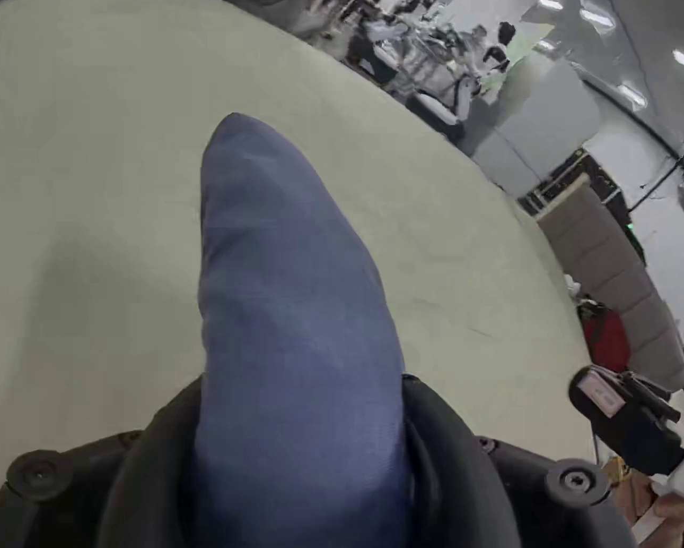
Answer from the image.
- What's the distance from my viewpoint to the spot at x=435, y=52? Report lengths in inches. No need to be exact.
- Estimated at 113 in.
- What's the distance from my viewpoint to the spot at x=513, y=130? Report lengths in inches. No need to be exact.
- Estimated at 110 in.
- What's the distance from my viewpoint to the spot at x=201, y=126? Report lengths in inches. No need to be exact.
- Estimated at 11 in.
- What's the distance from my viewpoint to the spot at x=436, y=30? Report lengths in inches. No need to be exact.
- Estimated at 97 in.
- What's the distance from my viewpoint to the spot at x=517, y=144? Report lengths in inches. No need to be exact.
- Estimated at 114 in.
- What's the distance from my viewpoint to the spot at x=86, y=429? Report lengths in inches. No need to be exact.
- Estimated at 4 in.
